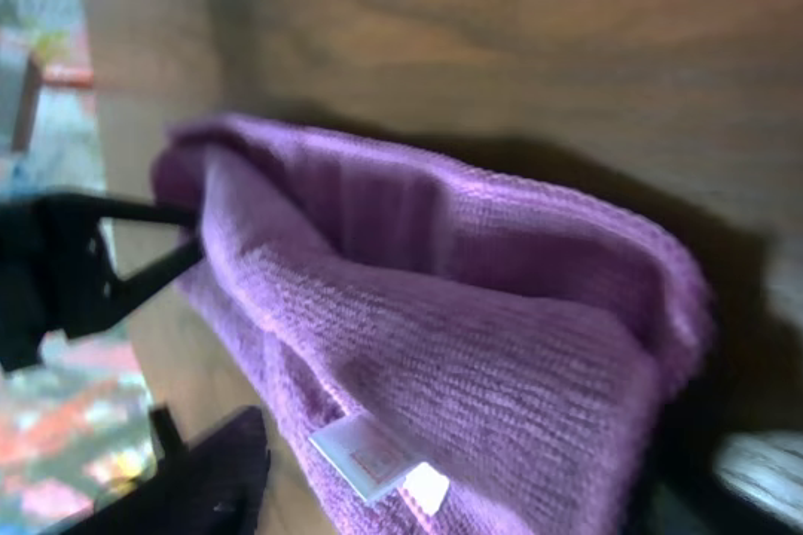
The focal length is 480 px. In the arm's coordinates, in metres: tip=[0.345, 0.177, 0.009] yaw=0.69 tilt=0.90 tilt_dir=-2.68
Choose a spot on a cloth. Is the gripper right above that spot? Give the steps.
Cloth: at (424, 290)
Where the gripper would land: (421, 442)
Offset right in the picture ≈ -0.006 m
Offset up in the picture ≈ 0.028 m
Picture right, in the arm's axes = (cos(yaw), sin(yaw)) = (cos(0.69), sin(0.69)) = (0.771, 0.637)
Picture up, in the arm's axes = (-sin(yaw), cos(yaw)) = (-0.637, 0.771)
Move = offset right * picture right + offset up * picture up = -0.006 * (0.771, 0.637) + 0.028 * (-0.637, 0.771) = (-0.022, 0.018) m
Goal = tip + move = (0.345, 0.177) + (-0.022, 0.018) = (0.323, 0.195) m
Distance to move = sqrt((-0.022)^2 + 0.018^2) = 0.028 m
Lined up (within 0.02 m)? 0.028 >= 0.02, so no
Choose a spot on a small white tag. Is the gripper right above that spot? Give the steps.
Small white tag: at (365, 454)
Where the gripper would land: (421, 442)
Offset right in the picture ≈ -0.013 m
Offset up in the picture ≈ -0.008 m
Picture right, in the arm's axes = (cos(yaw), sin(yaw)) = (cos(0.69), sin(0.69)) = (0.771, 0.637)
Picture up, in the arm's axes = (-sin(yaw), cos(yaw)) = (-0.637, 0.771)
Move = offset right * picture right + offset up * picture up = -0.013 * (0.771, 0.637) + (-0.008) * (-0.637, 0.771) = (-0.005, -0.014) m
Goal = tip + move = (0.345, 0.177) + (-0.005, -0.014) = (0.340, 0.163) m
Distance to move = sqrt((-0.005)^2 + (-0.014)^2) = 0.015 m
Lined up (within 0.02 m)? 0.015 < 0.02, so yes
